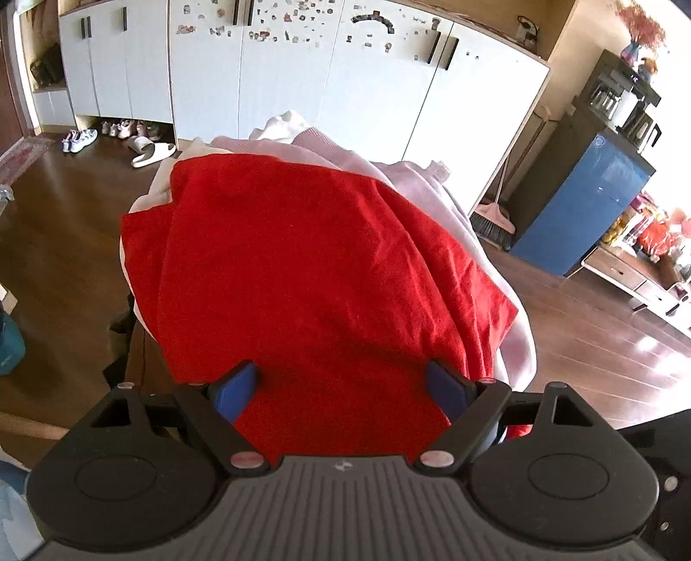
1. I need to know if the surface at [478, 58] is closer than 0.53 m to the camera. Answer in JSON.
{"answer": false}
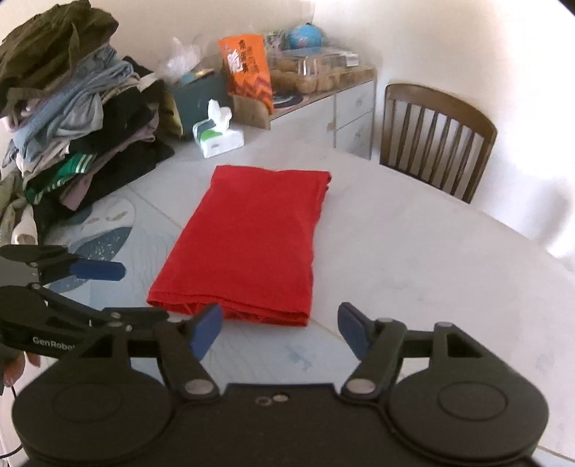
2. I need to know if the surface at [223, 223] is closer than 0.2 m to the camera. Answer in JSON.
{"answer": false}
